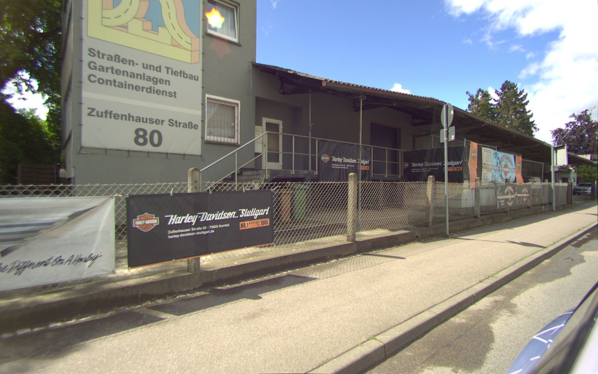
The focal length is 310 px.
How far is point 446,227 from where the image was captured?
26.9 feet

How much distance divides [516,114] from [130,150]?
244 ft

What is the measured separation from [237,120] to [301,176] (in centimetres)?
280

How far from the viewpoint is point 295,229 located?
764 cm

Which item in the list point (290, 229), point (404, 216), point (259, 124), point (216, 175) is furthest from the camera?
point (259, 124)

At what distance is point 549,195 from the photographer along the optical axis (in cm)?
1553

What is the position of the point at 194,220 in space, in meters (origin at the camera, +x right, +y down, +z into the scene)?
(-1.27, 0.45, 3.93)

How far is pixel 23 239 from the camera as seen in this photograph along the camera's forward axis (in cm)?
284

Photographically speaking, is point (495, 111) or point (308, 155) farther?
point (495, 111)

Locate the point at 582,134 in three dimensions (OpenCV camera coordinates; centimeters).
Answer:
(5977, -982, 6428)

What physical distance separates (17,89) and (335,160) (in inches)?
493

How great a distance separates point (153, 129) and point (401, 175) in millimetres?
9811

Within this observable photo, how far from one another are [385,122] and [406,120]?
174cm

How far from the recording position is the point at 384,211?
11.9 meters

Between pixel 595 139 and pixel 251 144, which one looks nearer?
pixel 251 144

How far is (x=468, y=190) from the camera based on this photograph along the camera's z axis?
469 inches

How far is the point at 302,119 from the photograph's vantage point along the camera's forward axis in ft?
39.5

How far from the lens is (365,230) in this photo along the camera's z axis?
24.7ft

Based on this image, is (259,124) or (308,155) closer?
(259,124)

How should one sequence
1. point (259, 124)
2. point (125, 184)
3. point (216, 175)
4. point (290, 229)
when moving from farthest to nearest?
point (259, 124) → point (216, 175) → point (125, 184) → point (290, 229)

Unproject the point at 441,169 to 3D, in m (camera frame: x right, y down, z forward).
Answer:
(5.78, -0.52, 12.20)

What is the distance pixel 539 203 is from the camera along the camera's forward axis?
16675 millimetres

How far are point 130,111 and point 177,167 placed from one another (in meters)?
1.84
